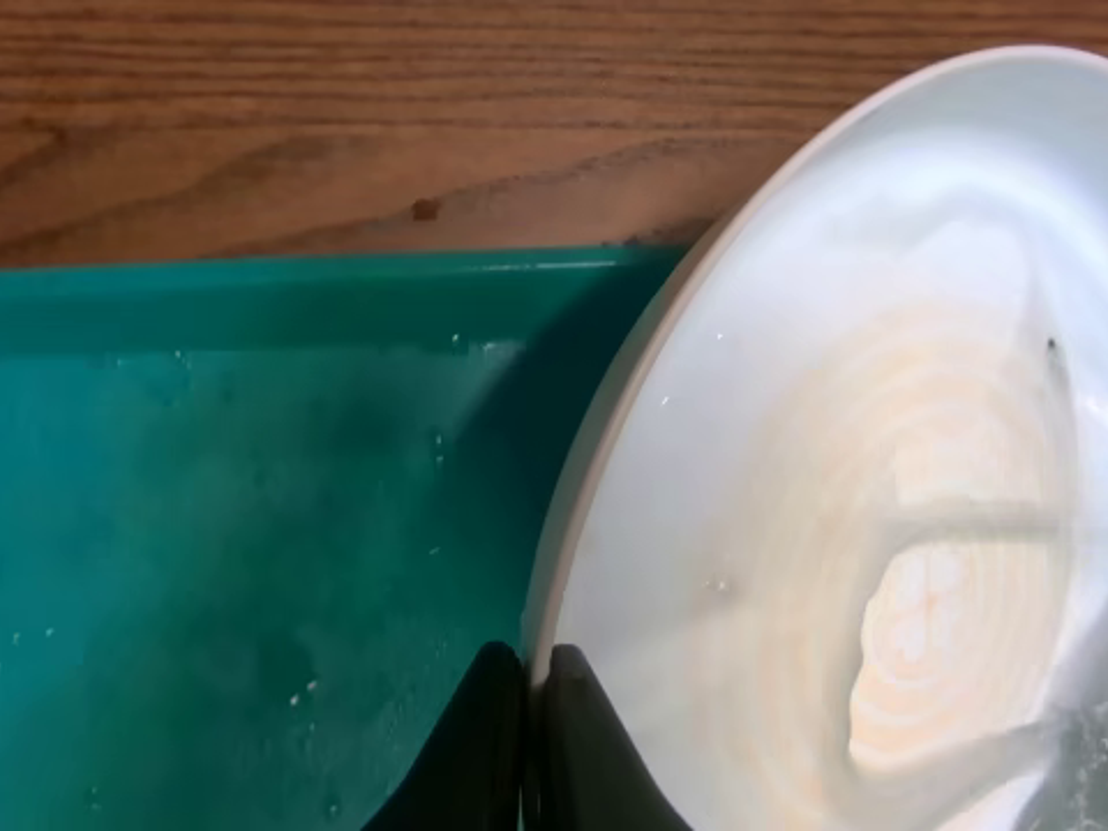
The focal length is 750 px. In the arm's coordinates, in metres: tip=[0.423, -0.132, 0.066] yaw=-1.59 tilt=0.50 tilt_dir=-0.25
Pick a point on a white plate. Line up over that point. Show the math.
White plate: at (949, 338)
Going straight down, the gripper lands at: (487, 580)
Offset right in the picture ≈ 0.079 m
Offset up in the picture ≈ 0.050 m
Picture right, in the arm's axes = (cos(yaw), sin(yaw)) = (cos(-1.59), sin(-1.59)) = (-0.019, -1.000)
Picture up, in the arm's axes = (-sin(yaw), cos(yaw)) = (1.000, -0.019)
Move = offset right × picture right + offset up × picture up = 0.079 × (-0.019, -1.000) + 0.050 × (1.000, -0.019) = (0.048, -0.080) m
New position = tip + move = (0.423, -0.132) + (0.048, -0.080) = (0.471, -0.212) m
Distance to move = √(0.048² + (-0.080)²) = 0.093 m
Already lined up (within 0.02 m)? 0.093 ≥ 0.02, so no
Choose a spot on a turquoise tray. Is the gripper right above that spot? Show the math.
Turquoise tray: at (169, 481)
Going straight down, the gripper lands at: (487, 580)
Offset right in the picture ≈ -0.067 m
Offset up in the picture ≈ 0.022 m
Picture right, in the arm's axes = (cos(yaw), sin(yaw)) = (cos(-1.59), sin(-1.59)) = (-0.019, -1.000)
Picture up, in the arm's axes = (-sin(yaw), cos(yaw)) = (1.000, -0.019)
Move = offset right × picture right + offset up × picture up = -0.067 × (-0.019, -1.000) + 0.022 × (1.000, -0.019) = (0.023, 0.067) m
New position = tip + move = (0.423, -0.132) + (0.023, 0.067) = (0.446, -0.065) m
Distance to move = √(0.023² + 0.067²) = 0.071 m
Lined up (within 0.02 m)? 0.071 ≥ 0.02, so no
